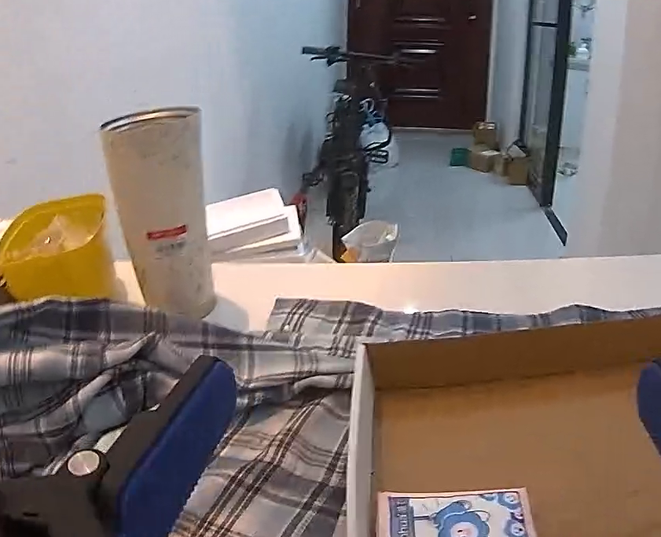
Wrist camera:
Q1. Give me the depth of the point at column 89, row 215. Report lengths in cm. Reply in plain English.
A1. Somewhere near 42 cm.

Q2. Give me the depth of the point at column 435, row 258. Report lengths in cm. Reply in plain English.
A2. Somewhere near 203 cm.

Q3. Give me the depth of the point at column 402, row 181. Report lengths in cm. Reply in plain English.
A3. Somewhere near 291 cm.

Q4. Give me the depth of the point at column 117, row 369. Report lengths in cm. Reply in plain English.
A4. Somewhere near 28 cm.

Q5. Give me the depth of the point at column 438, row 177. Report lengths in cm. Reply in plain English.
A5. Somewhere near 292 cm.

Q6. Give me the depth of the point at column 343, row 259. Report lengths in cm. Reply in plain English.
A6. Somewhere near 170 cm.

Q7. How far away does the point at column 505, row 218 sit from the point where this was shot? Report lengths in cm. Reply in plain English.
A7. I'd say 233 cm.

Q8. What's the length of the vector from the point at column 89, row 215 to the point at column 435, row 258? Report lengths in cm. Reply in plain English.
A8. Approximately 175 cm.

